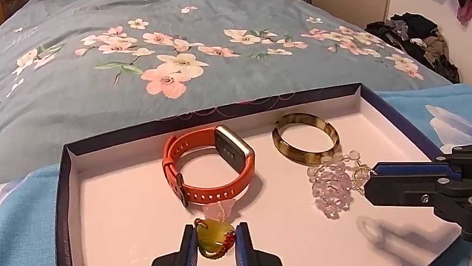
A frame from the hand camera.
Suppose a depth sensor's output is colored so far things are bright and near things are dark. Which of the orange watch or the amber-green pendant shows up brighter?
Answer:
the orange watch
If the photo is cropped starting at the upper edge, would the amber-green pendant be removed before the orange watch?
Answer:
no
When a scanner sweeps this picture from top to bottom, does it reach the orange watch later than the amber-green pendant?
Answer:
no
